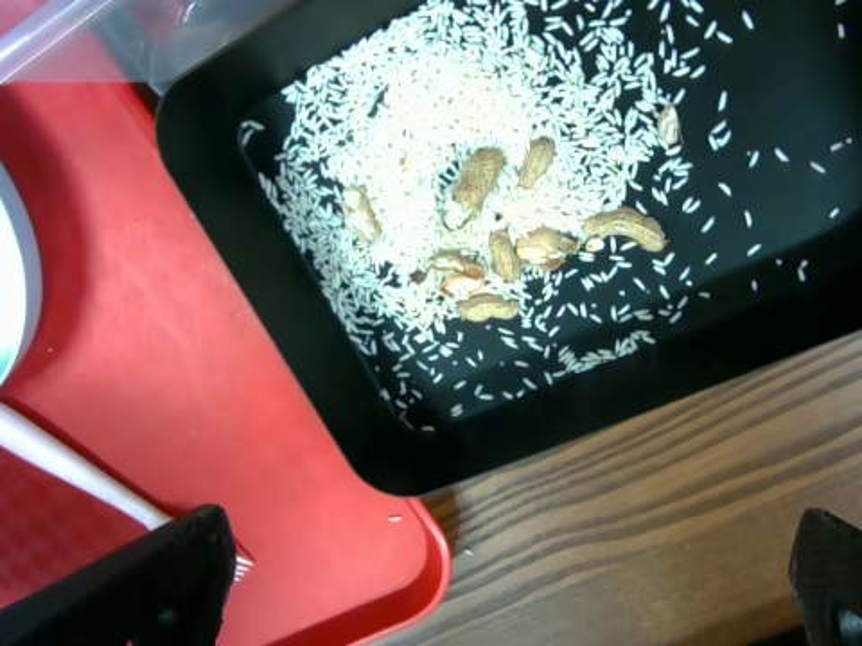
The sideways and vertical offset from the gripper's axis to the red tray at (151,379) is 179 millimeters to the left and 74 millimeters down.
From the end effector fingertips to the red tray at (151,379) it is 262 millimeters.
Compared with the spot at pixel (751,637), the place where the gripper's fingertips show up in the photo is higher.
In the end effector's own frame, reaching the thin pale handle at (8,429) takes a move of 257 millimeters to the left, 101 millimeters down and 170 millimeters forward.
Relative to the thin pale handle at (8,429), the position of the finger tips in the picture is lower.
